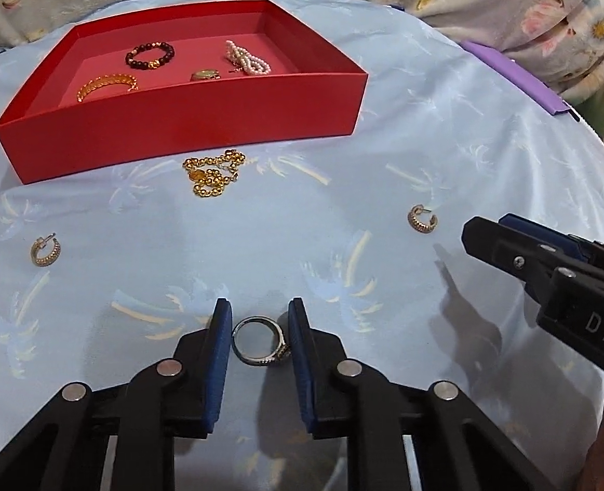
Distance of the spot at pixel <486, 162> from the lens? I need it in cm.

23.6 cm.

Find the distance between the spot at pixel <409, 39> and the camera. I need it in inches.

15.5 in.

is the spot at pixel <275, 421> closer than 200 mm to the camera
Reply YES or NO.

YES.

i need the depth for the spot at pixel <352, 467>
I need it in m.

0.054 m.

